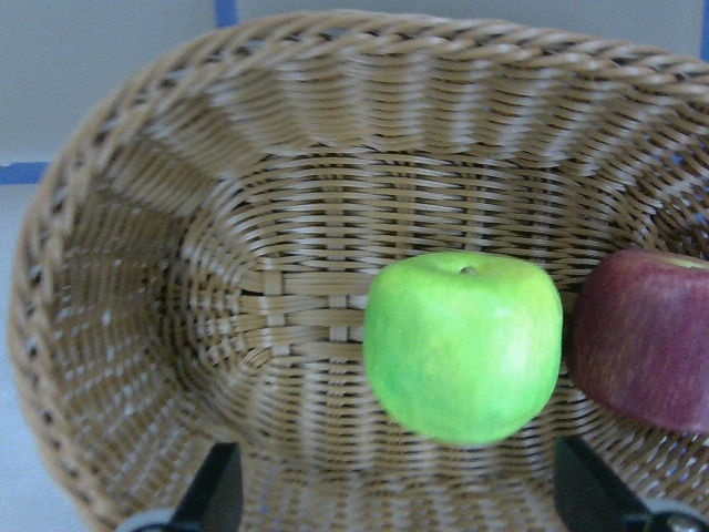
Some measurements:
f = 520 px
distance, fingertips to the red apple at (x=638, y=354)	4 inches
